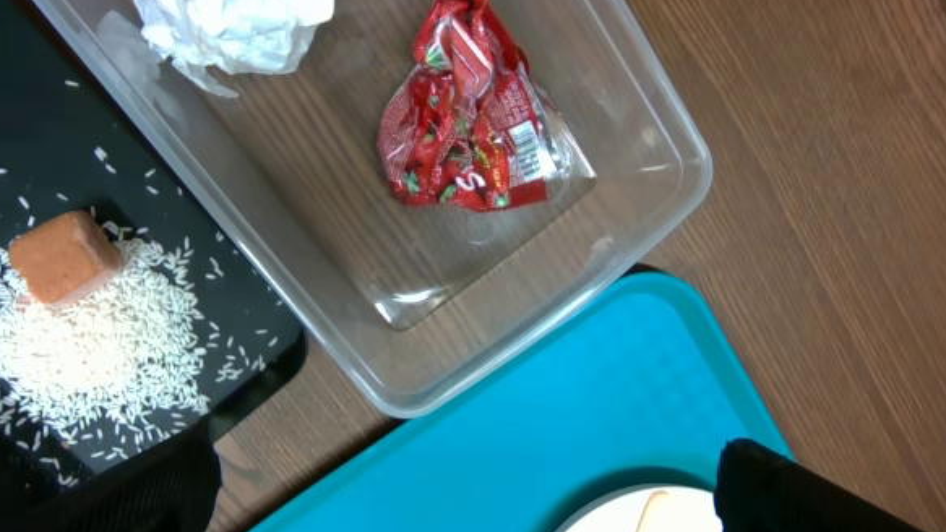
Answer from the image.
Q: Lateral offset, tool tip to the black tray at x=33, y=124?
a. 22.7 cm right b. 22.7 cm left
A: b
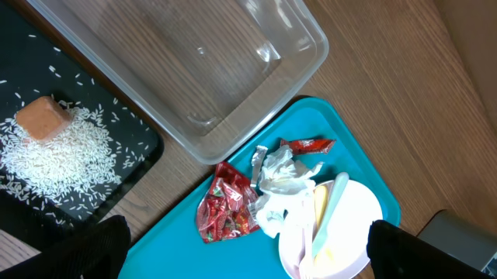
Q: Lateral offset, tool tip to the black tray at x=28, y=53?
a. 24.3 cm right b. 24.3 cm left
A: b
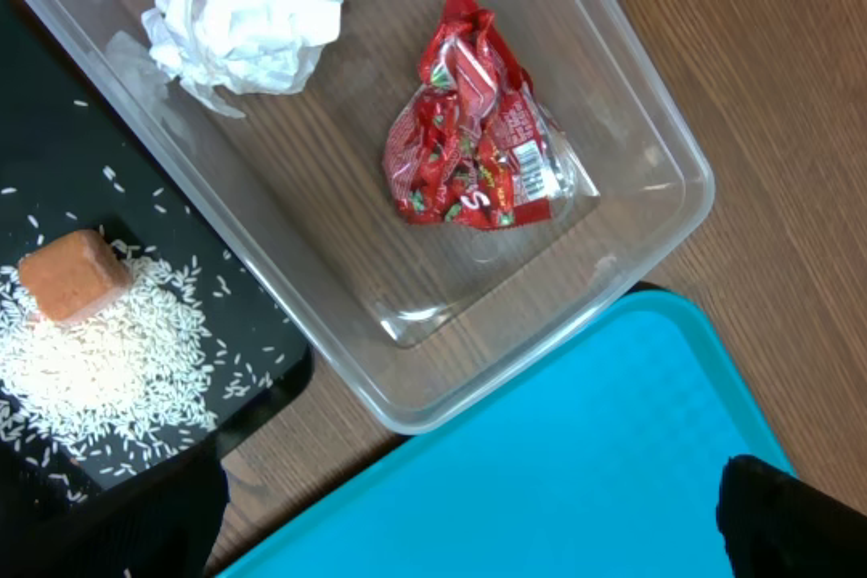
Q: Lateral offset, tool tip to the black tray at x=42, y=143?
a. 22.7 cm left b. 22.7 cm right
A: a
